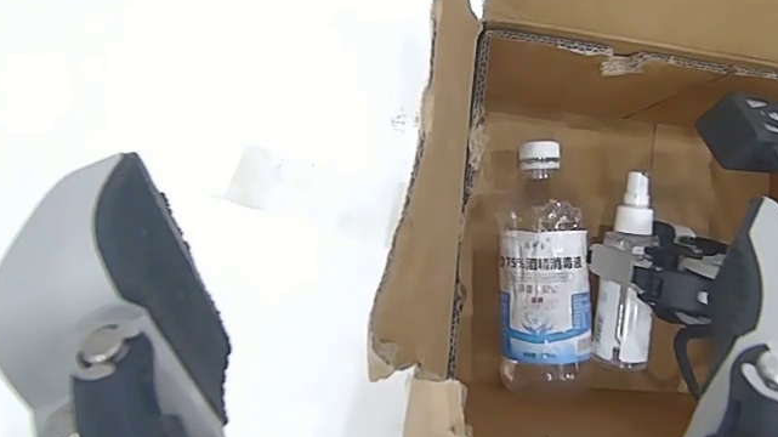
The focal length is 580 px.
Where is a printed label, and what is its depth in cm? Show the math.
Pixel: (546, 300)
Opposite edges: (546, 232), (546, 363)
Span in pixels = 363 - 232 = 131 px
True span: about 8.8 cm
Depth = focal length * true span / span in pixels = 580 * 8.8 / 131 = 39.0 cm
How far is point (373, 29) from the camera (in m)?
0.462
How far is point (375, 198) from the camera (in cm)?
45.2
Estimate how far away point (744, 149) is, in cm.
31.4
